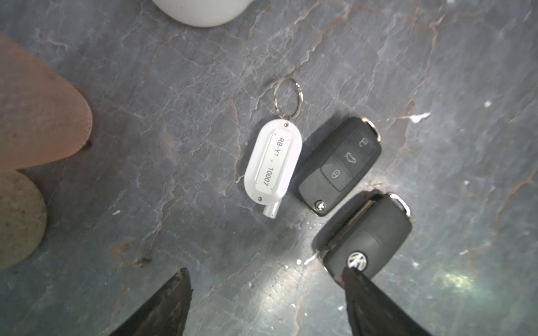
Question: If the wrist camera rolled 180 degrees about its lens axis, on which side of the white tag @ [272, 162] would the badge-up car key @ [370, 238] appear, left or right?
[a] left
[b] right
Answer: a

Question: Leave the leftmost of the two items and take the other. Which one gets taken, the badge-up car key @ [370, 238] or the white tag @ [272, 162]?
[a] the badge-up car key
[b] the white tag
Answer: a

